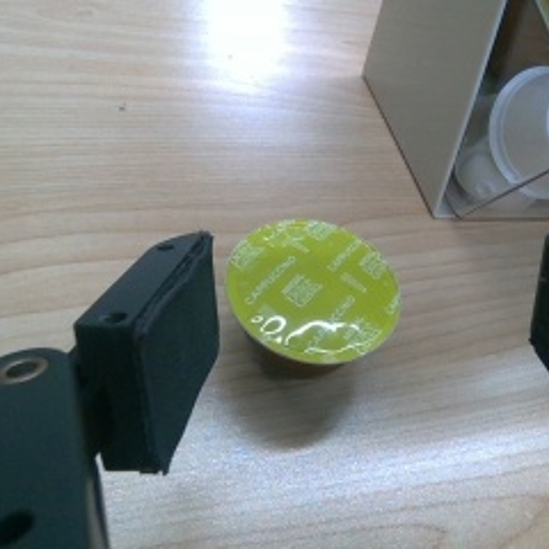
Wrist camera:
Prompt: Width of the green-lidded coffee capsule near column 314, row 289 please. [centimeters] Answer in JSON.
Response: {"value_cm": 5.2}

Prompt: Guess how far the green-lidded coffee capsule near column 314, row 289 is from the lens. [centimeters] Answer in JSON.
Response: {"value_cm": 14.7}

